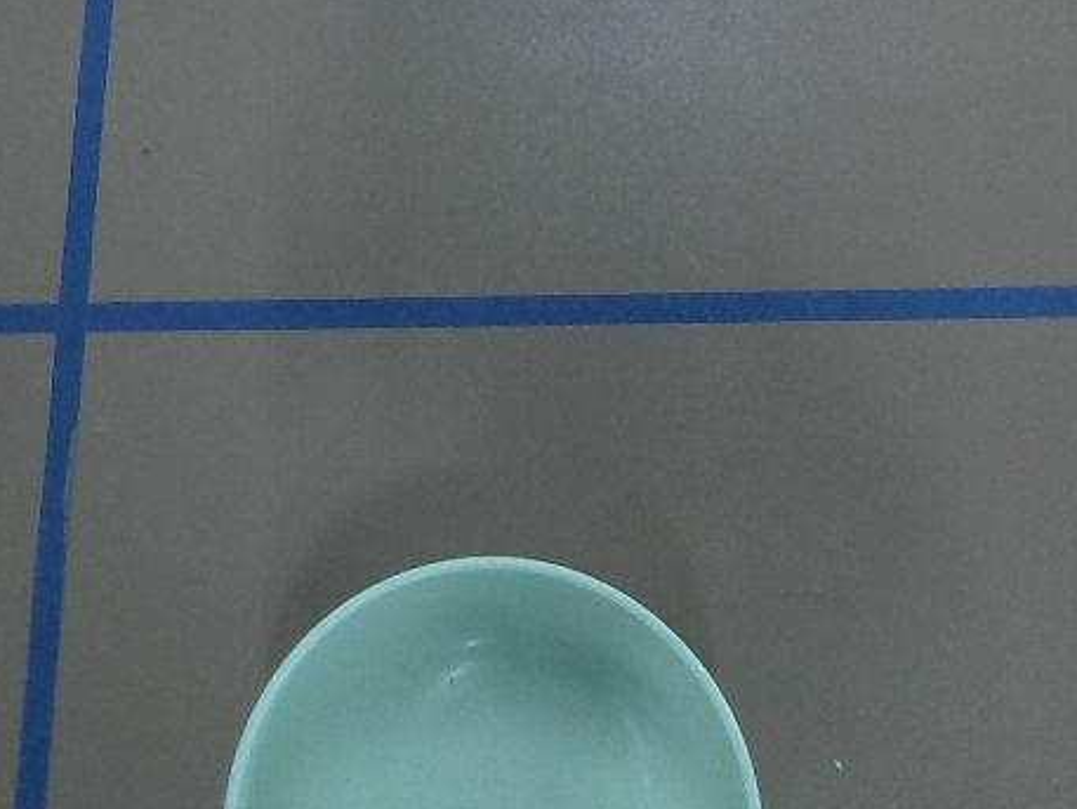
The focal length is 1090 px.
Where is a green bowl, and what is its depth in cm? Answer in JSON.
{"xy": [484, 706], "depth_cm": 32.3}
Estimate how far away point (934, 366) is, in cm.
34.3
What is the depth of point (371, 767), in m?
0.31
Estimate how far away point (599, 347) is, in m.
0.35
